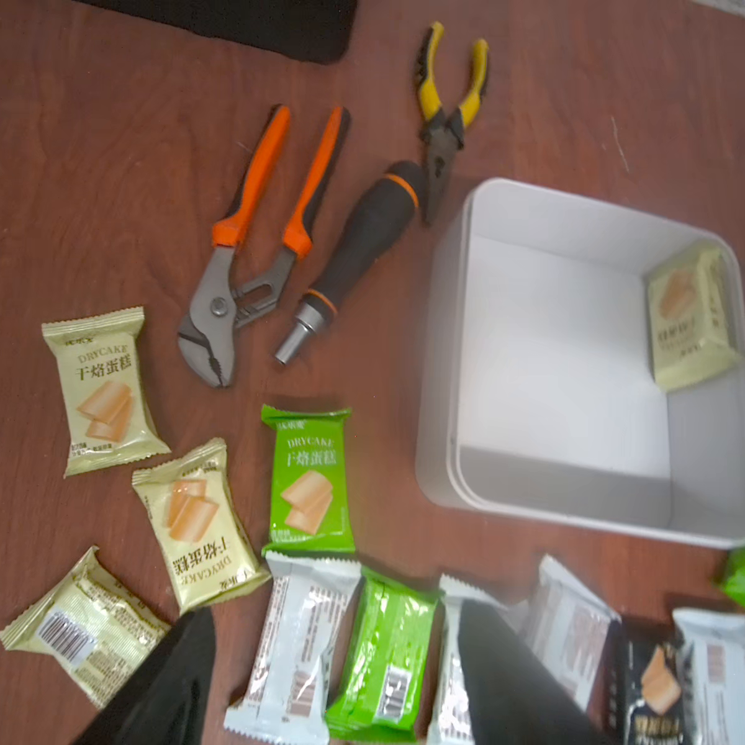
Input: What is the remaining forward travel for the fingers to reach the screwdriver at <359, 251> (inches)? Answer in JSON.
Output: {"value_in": 8.1}
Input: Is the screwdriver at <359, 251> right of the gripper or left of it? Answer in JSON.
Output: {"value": "right"}
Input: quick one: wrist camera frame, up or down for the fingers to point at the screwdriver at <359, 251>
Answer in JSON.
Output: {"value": "up"}
